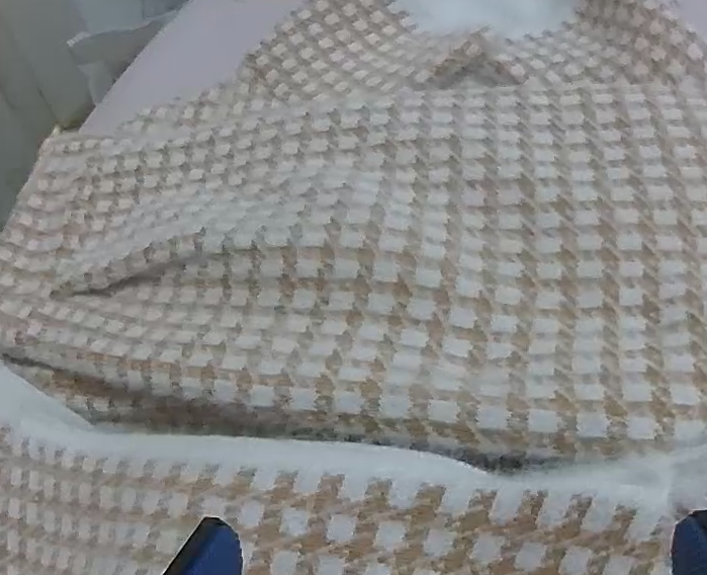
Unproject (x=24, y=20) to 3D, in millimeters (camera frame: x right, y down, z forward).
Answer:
(-855, -690, 1328)

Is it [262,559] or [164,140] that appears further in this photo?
[164,140]

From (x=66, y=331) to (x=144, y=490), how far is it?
0.299 feet

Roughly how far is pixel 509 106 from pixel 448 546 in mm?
171

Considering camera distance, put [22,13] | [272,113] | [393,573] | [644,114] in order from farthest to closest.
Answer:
[22,13] → [272,113] → [644,114] → [393,573]

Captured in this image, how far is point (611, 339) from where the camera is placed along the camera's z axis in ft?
0.549

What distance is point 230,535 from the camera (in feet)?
0.349

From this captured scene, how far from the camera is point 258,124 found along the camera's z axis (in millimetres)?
277

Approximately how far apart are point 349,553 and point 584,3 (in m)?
0.306

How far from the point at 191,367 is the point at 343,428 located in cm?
5.6

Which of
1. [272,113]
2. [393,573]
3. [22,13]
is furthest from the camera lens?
[22,13]

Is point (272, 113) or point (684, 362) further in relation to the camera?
point (272, 113)

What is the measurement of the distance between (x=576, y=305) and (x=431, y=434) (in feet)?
0.206

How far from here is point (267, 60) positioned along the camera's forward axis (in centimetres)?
34.3

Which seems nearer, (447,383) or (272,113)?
(447,383)

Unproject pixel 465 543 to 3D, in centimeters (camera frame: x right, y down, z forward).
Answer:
(2.7, 6.2, 14.2)

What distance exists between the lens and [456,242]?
0.204 metres

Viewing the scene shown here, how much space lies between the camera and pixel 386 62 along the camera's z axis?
1.077 feet

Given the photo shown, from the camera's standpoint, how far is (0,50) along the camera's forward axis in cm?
130.8

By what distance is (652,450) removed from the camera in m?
0.142

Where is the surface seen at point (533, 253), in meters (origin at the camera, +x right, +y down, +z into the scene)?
(0.058, -0.012, 0.197)

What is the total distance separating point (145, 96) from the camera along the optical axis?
433 millimetres

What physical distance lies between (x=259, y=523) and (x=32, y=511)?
10.9 cm
